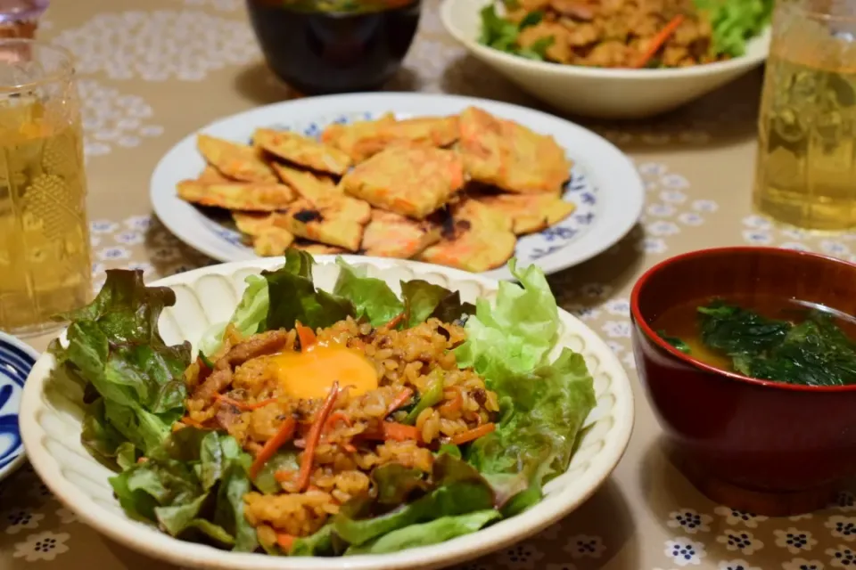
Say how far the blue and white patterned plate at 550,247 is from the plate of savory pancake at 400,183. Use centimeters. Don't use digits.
seven centimetres
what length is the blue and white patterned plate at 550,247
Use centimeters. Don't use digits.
twenty-three centimetres
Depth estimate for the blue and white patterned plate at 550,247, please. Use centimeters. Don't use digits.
sixty-six centimetres
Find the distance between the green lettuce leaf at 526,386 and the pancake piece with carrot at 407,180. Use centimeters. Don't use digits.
eighteen centimetres
